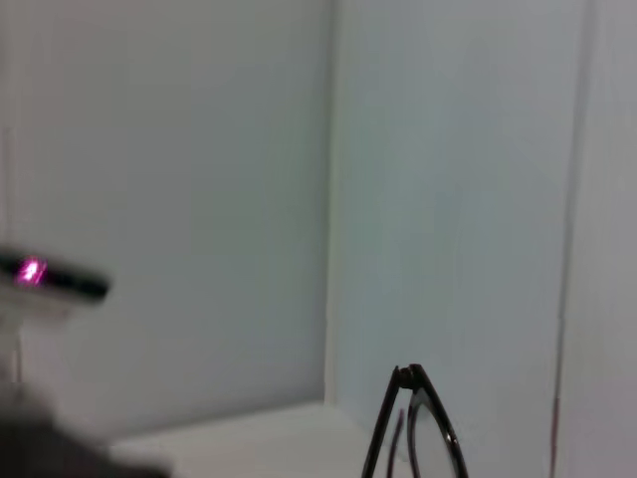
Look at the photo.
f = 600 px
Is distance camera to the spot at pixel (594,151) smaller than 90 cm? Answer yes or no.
Yes

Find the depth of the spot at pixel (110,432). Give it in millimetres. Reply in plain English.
In camera coordinates, the spot at pixel (110,432) has a depth of 681 mm.

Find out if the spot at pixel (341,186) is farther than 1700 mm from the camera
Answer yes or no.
No

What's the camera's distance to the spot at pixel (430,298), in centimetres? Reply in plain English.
From where the picture was taken, the spot at pixel (430,298) is about 60.0 cm away.

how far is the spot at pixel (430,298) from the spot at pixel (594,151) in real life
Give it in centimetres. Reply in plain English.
Taking depth into account, the spot at pixel (594,151) and the spot at pixel (430,298) are 22.4 cm apart.

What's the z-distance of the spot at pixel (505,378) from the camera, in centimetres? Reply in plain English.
The range from the camera to the spot at pixel (505,378) is 51.3 cm.

